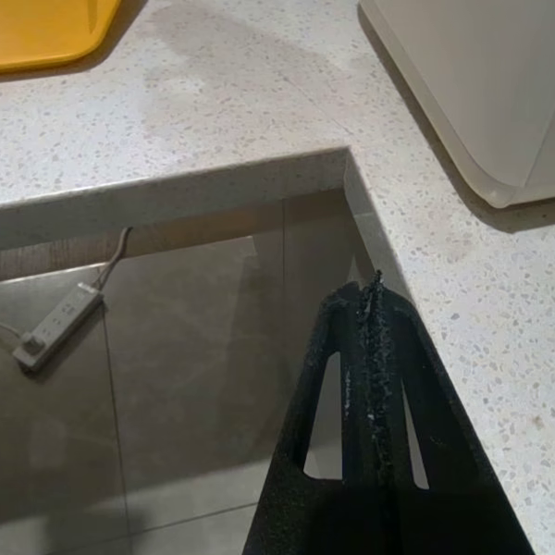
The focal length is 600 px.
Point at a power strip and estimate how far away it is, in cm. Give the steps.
Location: (47, 336)
Edge pixels: (20, 364), (92, 286)
Size in pixels = sqrt((92 - 20)^2 + (364 - 286)^2) = 106 px
True size: about 21.7 cm
Distance from the camera = focal length * true size / size in pixels = 600 * 21.7 / 106 = 122.8 cm
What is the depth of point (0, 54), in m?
0.38
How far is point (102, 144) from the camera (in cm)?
35.8
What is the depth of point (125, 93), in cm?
38.2
